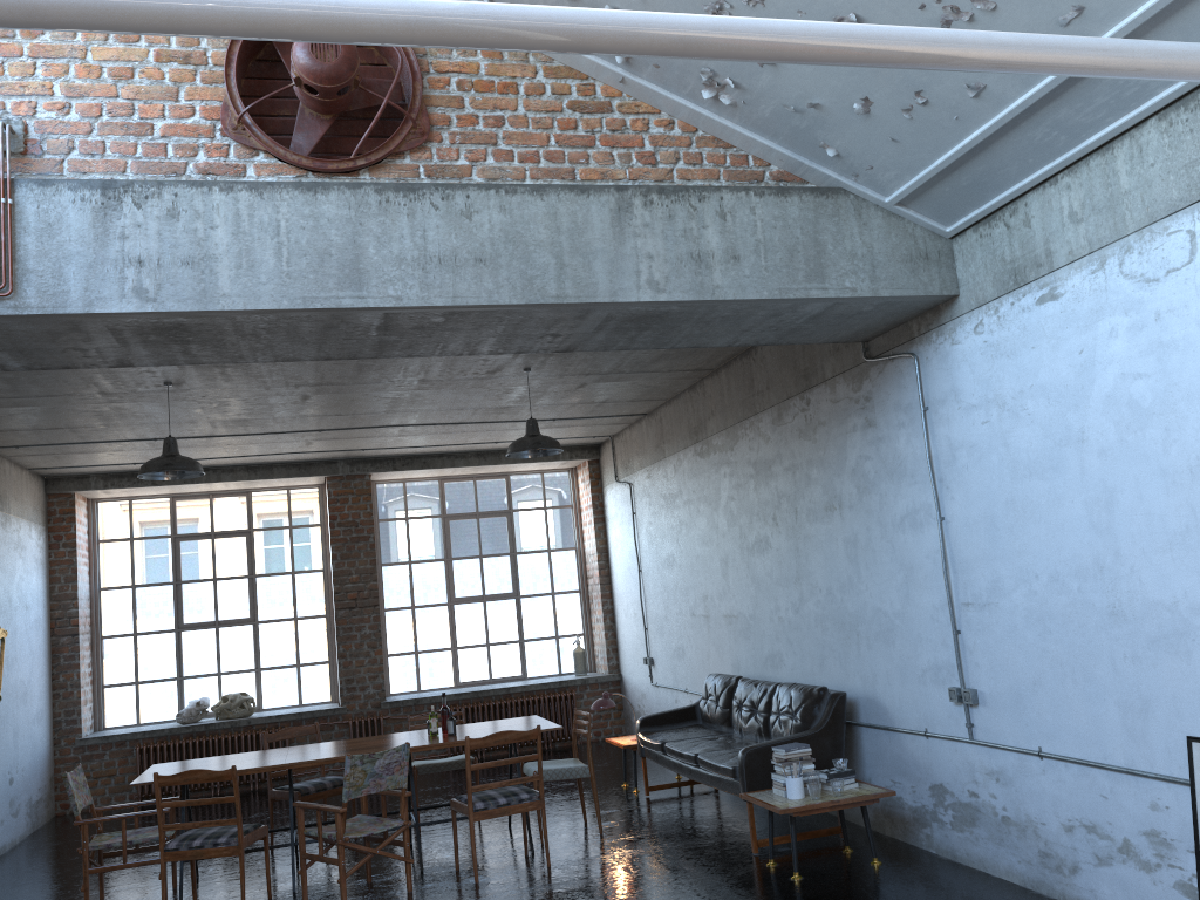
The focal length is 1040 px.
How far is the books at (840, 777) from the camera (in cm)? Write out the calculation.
Opposite edges: (819, 778), (856, 776)
Actual span ≈ 24.4 cm
Span in pixels = √((856 − 819)² + (778 − 776)²) = 37 px
Distance = focal length × actual span / span in pixels = 1040 × 24.4 / 37 = 685.8 cm
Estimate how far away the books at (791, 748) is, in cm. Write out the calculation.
Opposite edges: (772, 748), (810, 747)
Actual span ≈ 25.6 cm
Span in pixels = √((810 − 772)² + (748 − 747)²) = 38 px
Distance = focal length × actual span / span in pixels = 1040 × 25.6 / 38 = 700.6 cm
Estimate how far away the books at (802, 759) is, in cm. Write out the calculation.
Opposite edges: (771, 762), (815, 761)
Actual span ≈ 29.2 cm
Span in pixels = √((815 − 771)² + (762 − 761)²) = 44 px
Distance = focal length × actual span / span in pixels = 1040 × 29.2 / 44 = 690.2 cm
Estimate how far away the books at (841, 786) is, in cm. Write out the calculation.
Opposite edges: (823, 789), (858, 784)
Actual span ≈ 24.1 cm
Span in pixels = √((858 − 823)² + (789 − 784)²) = 35 px
Distance = focal length × actual span / span in pixels = 1040 × 24.1 / 35 = 716.1 cm
